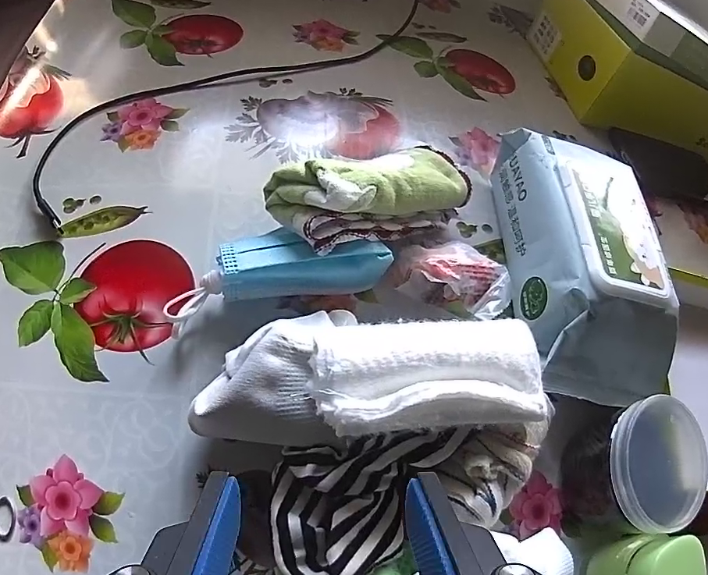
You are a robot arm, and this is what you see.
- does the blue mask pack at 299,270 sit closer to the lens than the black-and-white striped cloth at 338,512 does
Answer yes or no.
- No
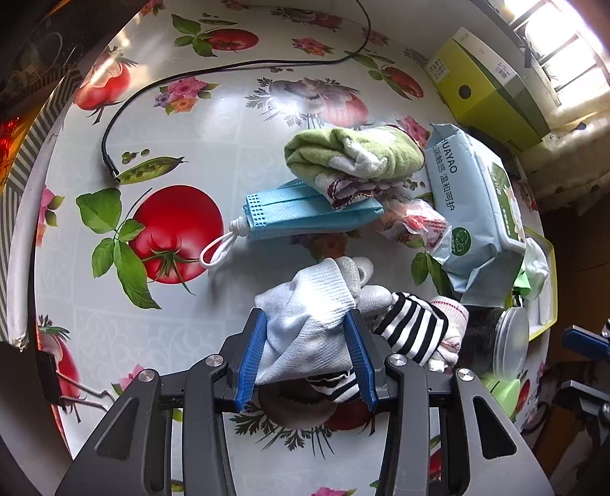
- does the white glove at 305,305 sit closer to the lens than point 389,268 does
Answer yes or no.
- Yes
